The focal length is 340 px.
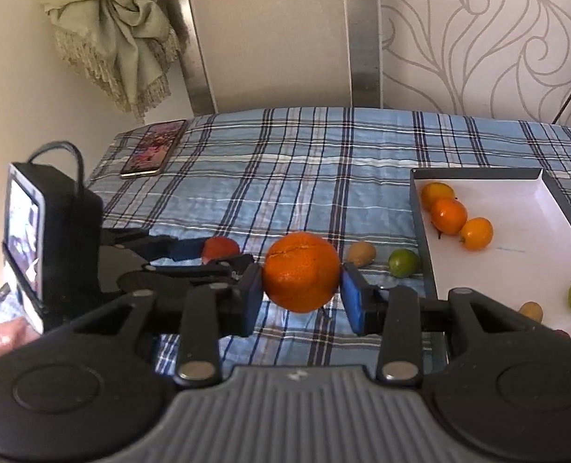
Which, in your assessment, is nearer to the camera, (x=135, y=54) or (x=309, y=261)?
(x=309, y=261)

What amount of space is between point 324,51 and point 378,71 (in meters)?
0.101

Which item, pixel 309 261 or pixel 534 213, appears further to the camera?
pixel 534 213

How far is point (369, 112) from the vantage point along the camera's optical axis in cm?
49.5

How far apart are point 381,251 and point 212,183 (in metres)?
0.245

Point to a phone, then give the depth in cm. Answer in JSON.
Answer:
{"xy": [152, 154], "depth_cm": 52.5}

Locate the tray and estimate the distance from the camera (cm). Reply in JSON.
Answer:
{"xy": [527, 226], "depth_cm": 31.3}

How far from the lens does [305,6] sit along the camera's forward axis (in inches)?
19.36

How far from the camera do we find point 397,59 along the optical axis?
56.3 centimetres

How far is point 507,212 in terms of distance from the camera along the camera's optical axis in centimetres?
33.2

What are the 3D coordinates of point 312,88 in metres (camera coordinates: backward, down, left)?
(-0.600, -0.264, -0.049)

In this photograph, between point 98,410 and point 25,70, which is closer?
point 98,410

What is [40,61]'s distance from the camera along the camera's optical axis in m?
0.440

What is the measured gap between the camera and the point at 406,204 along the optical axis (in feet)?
1.233

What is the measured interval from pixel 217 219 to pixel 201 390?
357 mm

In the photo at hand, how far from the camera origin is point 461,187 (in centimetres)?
35.4

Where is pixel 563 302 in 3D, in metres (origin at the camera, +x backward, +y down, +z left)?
(-0.239, 0.076, -0.252)

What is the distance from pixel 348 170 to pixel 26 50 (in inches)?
22.59

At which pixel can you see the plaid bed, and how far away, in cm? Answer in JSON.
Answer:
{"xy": [294, 161], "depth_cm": 46.6}

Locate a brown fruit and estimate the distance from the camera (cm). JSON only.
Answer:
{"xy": [361, 253], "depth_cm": 31.5}

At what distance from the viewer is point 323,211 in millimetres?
387
